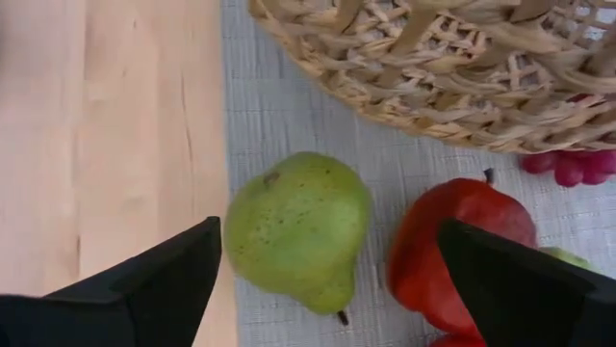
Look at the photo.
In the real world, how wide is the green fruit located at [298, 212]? About 0.067 m.
